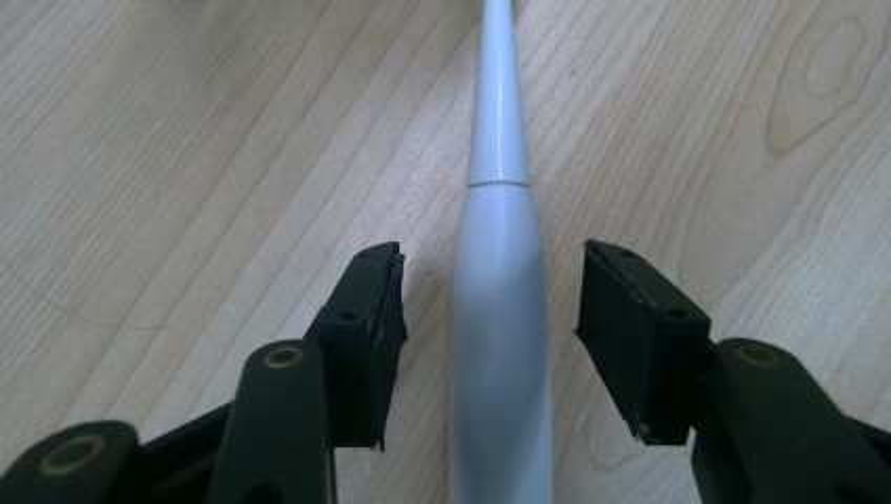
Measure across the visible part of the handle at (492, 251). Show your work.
Physical size ≈ 2.0 cm
Endpoints: (459, 251), (541, 251)
Size in pixels = 541 − 459 = 82 px
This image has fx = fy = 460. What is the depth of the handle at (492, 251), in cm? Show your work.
Depth = focal length × physical size ÷ size in pixels = 460 × 2.0 ÷ 82 = 11.2 cm
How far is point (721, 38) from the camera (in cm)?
12.7
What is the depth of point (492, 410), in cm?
10.3
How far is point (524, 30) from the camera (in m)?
0.130
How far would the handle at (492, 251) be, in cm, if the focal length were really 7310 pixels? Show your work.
Depth = focal length × physical size ÷ size in pixels = 7310 × 2.0 ÷ 82 = 178.3 cm
